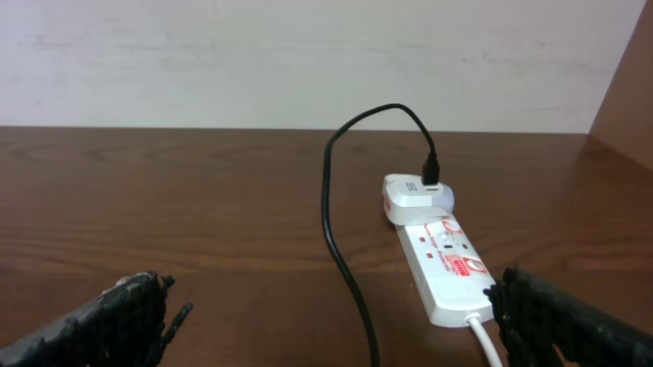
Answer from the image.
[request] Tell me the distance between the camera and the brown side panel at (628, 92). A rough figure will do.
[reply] Approx. 22in
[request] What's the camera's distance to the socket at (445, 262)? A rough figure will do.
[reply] Approx. 12in
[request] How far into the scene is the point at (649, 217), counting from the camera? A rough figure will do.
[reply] Approx. 16in
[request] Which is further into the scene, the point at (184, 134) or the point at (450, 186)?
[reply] The point at (184, 134)
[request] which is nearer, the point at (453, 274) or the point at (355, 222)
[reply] The point at (453, 274)
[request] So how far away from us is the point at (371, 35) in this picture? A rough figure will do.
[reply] Approx. 21in
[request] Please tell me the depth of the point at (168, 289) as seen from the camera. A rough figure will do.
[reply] Approx. 12in
